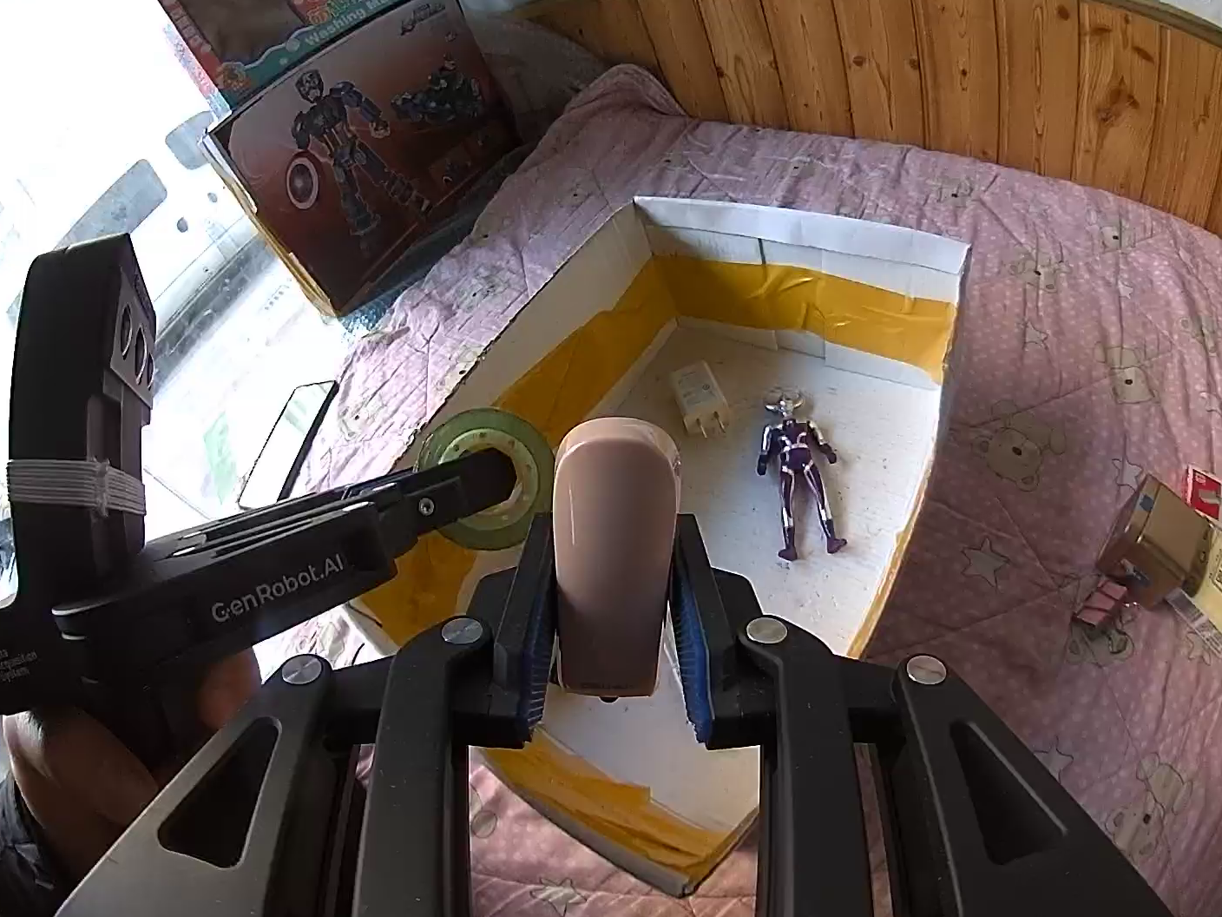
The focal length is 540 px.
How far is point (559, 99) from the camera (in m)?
0.740
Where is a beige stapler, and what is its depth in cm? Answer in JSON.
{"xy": [613, 550], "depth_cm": 9.7}
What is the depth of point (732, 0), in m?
0.504
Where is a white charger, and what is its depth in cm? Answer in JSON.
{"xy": [701, 399], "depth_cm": 34.9}
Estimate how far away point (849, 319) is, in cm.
31.5
